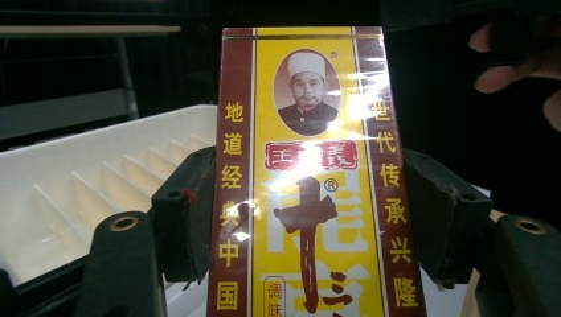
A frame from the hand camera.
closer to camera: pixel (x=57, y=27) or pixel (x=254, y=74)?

Pixel (x=254, y=74)

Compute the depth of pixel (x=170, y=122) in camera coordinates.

33.0 centimetres

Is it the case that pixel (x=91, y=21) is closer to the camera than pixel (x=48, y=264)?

No

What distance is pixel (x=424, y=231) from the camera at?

7.2 centimetres

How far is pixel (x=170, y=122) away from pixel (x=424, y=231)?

31.2 centimetres

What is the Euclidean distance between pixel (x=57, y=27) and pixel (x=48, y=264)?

105.3 centimetres

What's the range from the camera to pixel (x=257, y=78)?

9.0 centimetres

